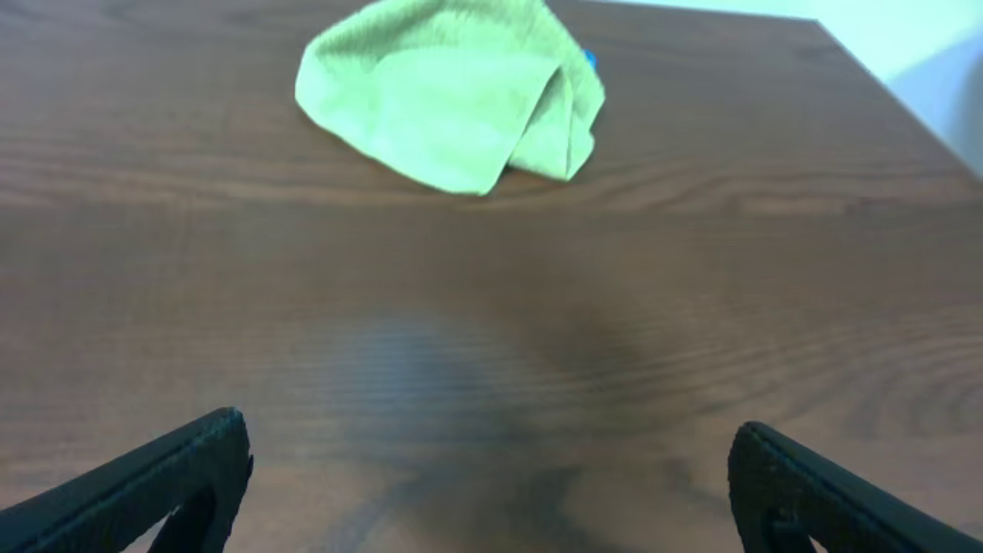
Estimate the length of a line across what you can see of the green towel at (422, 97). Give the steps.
Physical span ~ 23.8 cm
Edge pixels: (297, 97), (602, 97)
Span in pixels = 602 - 297 = 305 px
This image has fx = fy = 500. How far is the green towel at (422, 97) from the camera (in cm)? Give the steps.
Distance = focal length * physical span / span in pixels = 500 * 23.8 / 305 = 39.0 cm
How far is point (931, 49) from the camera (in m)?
0.613
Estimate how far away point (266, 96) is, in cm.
39.5
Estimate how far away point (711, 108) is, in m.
0.469
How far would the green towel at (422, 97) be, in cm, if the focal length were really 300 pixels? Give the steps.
Distance = focal length * physical span / span in pixels = 300 * 23.8 / 305 = 23.4 cm
